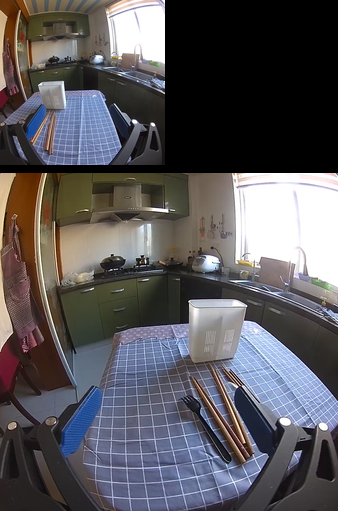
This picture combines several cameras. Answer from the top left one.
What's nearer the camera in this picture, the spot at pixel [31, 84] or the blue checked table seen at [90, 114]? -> blue checked table seen at [90, 114]
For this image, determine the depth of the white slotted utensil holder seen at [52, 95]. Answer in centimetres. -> 40
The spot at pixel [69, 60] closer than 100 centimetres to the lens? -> Nope
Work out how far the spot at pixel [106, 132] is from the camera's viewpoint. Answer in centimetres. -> 27
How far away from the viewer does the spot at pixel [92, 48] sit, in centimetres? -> 212
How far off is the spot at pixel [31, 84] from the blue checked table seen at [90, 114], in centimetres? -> 187
